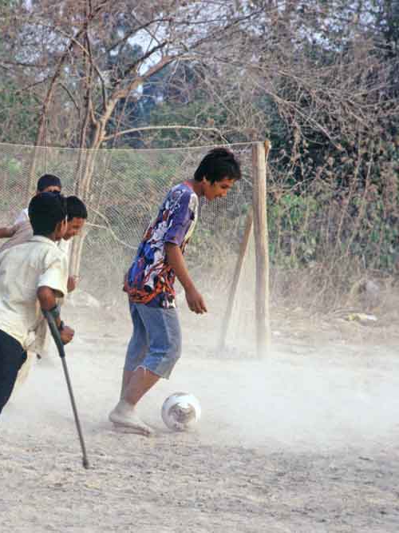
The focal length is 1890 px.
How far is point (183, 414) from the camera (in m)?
11.898
